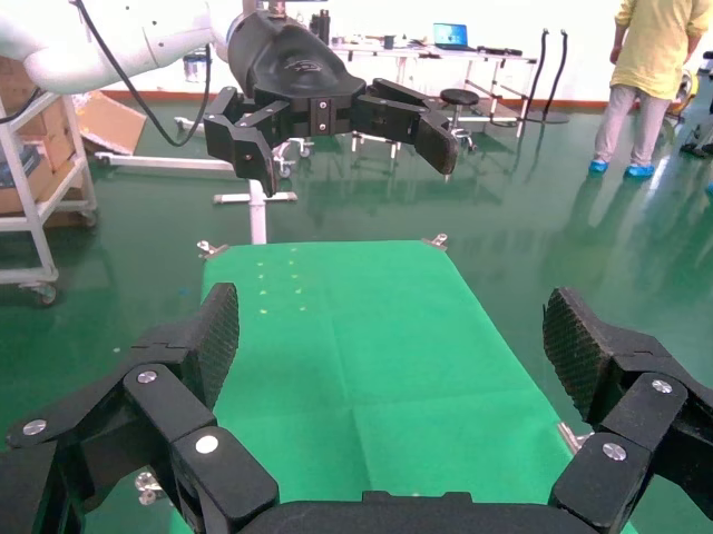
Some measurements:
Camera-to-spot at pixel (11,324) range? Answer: 6.8 feet or so.
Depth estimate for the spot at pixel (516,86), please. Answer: Around 16.5 feet.
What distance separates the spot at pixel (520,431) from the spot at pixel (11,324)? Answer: I'd say 7.1 feet.
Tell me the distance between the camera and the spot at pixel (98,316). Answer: It's about 6.9 feet away.
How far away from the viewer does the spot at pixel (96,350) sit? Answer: Close to 6.3 feet.
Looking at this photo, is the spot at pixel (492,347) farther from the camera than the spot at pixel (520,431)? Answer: Yes
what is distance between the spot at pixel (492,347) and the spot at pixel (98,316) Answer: About 5.9 feet, straight-line.
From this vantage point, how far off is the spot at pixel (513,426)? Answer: Estimated at 2.6 feet.
